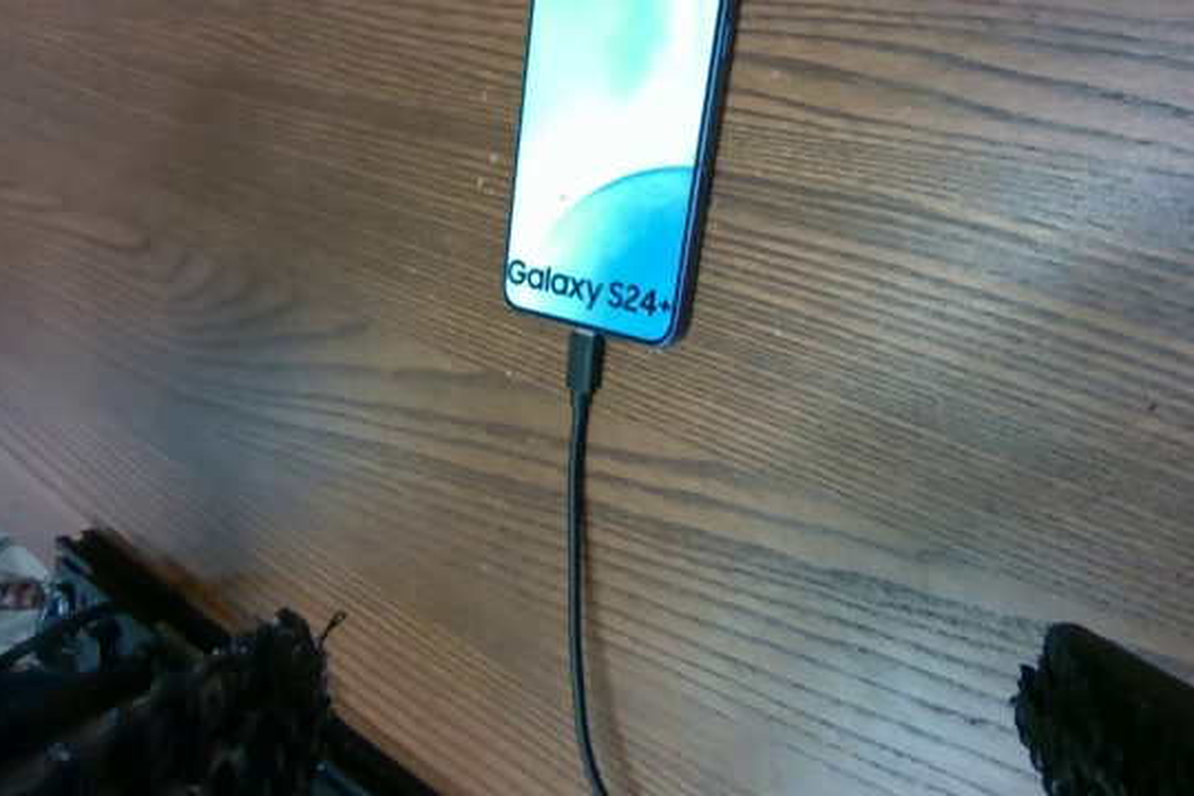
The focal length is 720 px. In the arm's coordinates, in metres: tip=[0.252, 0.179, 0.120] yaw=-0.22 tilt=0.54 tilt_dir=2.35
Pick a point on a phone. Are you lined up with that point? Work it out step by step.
Phone: at (626, 56)
Where the gripper would land: (897, 457)
Gap right in the image ~ -0.087 m
Gap up in the image ~ 0.121 m
Image right, in the arm's axes = (cos(yaw), sin(yaw)) = (cos(-0.22), sin(-0.22)) = (0.976, -0.218)
Image up, in the arm's axes = (-sin(yaw), cos(yaw)) = (0.218, 0.976)
Move = gap right * image right + gap up * image up = -0.087 * (0.976, -0.218) + 0.121 * (0.218, 0.976) = (-0.059, 0.137) m
New position = tip + move = (0.252, 0.179) + (-0.059, 0.137) = (0.193, 0.316) m
Length of the move = sqrt((-0.059)**2 + 0.137**2) = 0.149 m
Lined up (within 0.02 m)? 0.149 >= 0.02, so no
